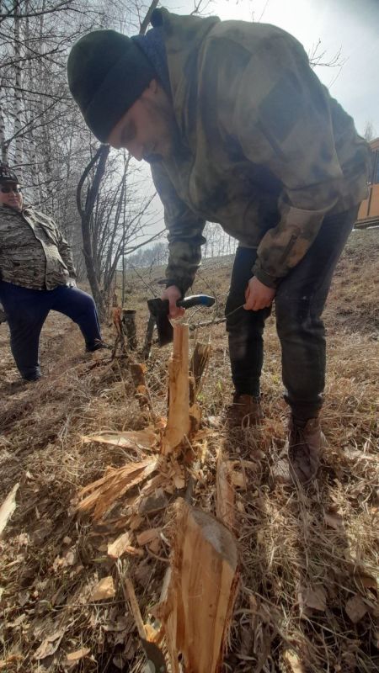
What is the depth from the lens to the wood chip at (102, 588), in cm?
115.7
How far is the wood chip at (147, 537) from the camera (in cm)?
129.1
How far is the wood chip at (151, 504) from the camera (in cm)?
142.2
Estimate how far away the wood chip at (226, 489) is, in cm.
136.6
